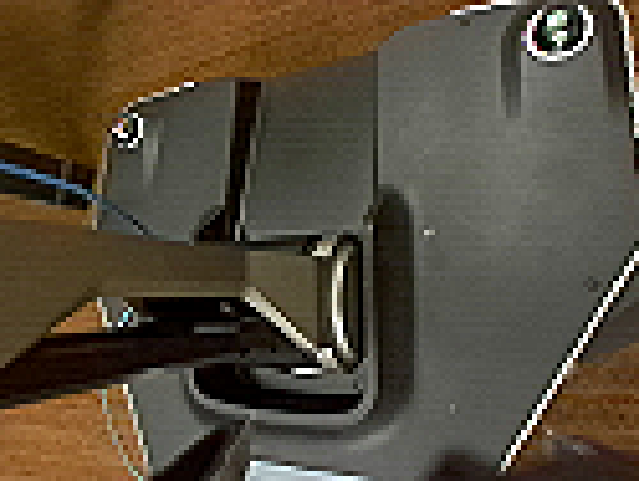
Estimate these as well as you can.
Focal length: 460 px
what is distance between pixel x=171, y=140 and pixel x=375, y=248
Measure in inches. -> 13 inches
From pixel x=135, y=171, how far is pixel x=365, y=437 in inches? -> 18 inches
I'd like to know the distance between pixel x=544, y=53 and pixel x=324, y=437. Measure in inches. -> 16 inches
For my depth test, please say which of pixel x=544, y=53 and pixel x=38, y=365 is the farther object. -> Pixel x=544, y=53
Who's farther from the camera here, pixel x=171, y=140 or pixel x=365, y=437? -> Pixel x=171, y=140
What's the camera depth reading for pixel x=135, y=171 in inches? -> 25 inches
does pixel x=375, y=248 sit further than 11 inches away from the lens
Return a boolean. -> True
